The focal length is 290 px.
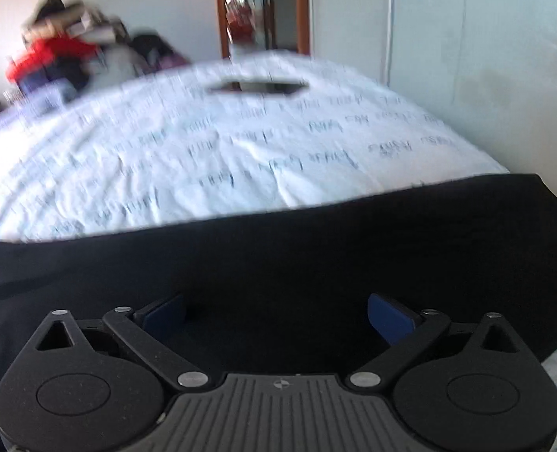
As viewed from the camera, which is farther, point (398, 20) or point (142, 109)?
point (398, 20)

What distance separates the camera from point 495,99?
0.426 meters

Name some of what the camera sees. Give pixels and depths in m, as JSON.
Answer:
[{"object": "big bed", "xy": [245, 151], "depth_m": 0.255}, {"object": "open door", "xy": [260, 6], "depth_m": 3.216}]

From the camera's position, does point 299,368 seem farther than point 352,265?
No

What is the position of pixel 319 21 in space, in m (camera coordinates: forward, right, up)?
(1.146, 0.194, 0.978)

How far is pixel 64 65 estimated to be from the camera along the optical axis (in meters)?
1.288

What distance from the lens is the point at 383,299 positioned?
0.117 meters

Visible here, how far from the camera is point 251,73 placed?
1.588 feet

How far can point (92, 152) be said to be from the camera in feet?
0.978

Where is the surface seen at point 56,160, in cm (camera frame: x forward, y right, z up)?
(30.0, -29.7, 8.8)

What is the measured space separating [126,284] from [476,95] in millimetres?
678

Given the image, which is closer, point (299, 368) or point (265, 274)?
point (299, 368)

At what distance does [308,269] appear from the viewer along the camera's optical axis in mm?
152

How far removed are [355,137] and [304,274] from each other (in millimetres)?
168

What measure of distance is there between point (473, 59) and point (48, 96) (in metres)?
1.367

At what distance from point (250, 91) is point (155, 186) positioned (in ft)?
0.787

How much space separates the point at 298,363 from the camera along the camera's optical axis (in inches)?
4.79

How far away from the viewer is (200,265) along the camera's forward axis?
0.518 ft
